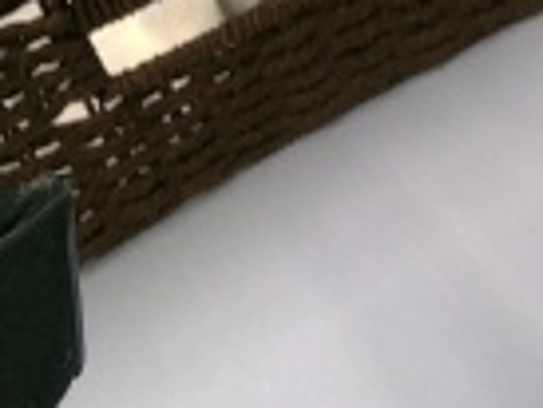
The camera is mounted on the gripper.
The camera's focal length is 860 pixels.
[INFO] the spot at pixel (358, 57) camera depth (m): 0.329
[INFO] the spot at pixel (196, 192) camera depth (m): 0.338
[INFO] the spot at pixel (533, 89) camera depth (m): 0.334
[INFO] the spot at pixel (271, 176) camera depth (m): 0.344
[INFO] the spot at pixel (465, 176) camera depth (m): 0.316
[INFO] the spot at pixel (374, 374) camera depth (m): 0.279
